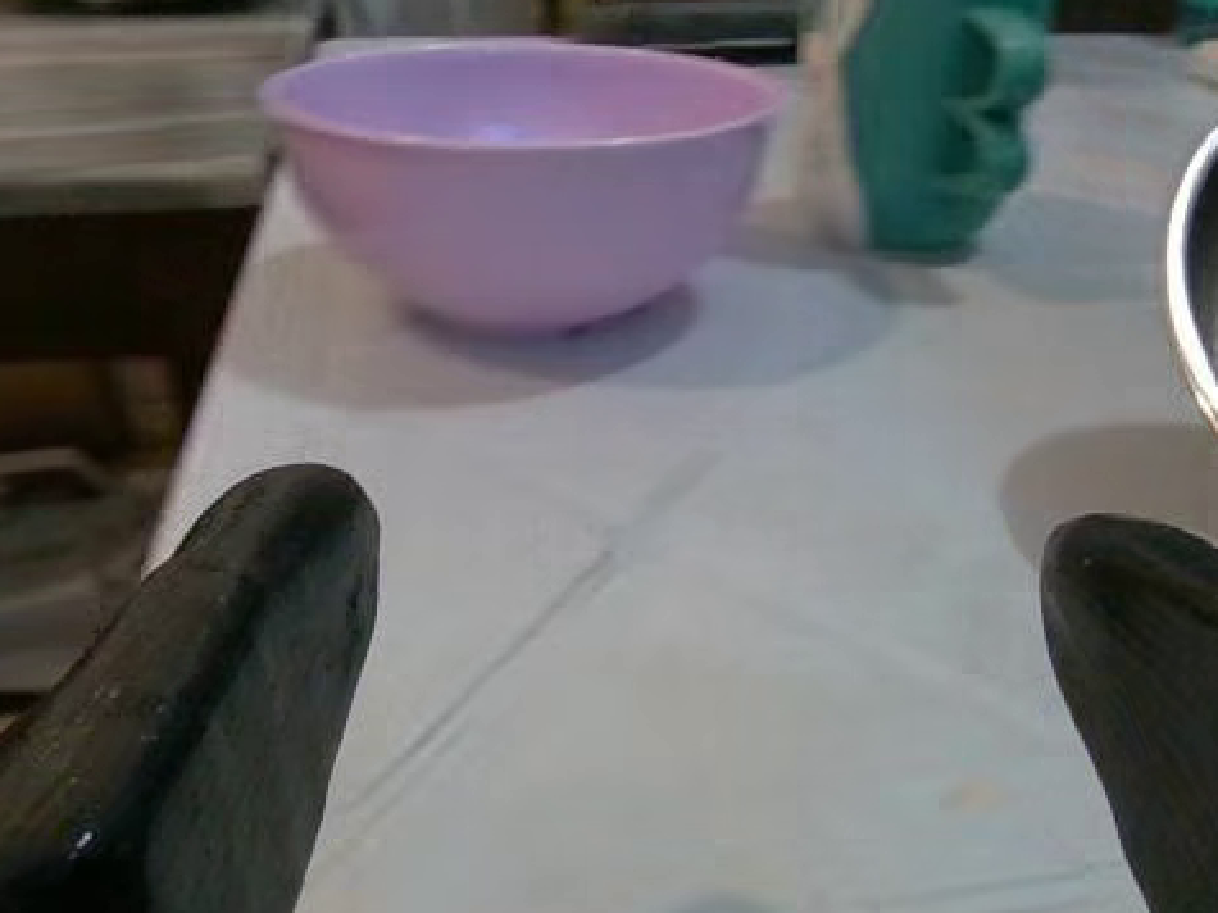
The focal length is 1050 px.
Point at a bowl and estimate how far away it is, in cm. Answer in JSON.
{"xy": [526, 185], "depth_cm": 23.5}
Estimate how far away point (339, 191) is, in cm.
25.3
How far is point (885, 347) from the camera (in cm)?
29.0
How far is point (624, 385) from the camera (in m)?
0.268
